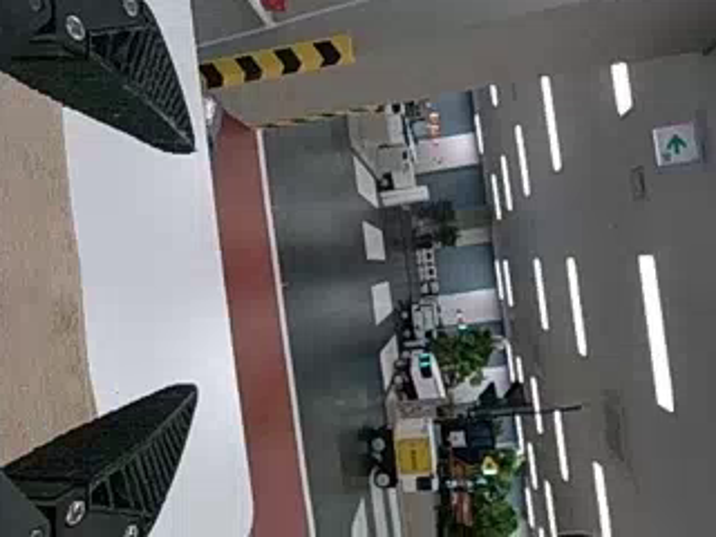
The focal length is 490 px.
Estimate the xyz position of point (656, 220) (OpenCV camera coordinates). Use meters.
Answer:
(2.269, -0.365, 3.545)

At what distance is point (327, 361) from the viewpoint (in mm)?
4269

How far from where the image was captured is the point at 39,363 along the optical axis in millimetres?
360

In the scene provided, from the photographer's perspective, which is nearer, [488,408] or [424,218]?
[488,408]

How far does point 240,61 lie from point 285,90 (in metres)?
0.298

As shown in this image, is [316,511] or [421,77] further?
[316,511]

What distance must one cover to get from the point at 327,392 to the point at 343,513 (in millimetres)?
998

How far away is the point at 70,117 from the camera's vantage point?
0.424 meters

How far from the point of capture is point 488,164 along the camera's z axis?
11.384 m

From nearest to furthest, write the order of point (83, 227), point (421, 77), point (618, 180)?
point (83, 227), point (421, 77), point (618, 180)

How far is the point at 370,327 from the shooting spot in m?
6.372

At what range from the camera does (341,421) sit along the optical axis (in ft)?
14.425

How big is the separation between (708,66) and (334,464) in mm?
3783

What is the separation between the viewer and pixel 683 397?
3426 mm

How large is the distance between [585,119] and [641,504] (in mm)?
3911

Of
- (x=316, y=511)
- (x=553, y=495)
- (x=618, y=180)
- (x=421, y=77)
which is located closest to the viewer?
(x=421, y=77)

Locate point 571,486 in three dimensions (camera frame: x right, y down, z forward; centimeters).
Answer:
(336.9, 344.3, 744.5)

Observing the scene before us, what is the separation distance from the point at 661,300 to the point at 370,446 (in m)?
3.294

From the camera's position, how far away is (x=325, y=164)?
208.68 inches

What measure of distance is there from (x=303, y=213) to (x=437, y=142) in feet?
28.716

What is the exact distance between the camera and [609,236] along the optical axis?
461.3 cm

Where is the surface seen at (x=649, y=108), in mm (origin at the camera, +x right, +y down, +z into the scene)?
(2123, -1164, 3388)

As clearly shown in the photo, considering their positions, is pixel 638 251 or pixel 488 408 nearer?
pixel 638 251
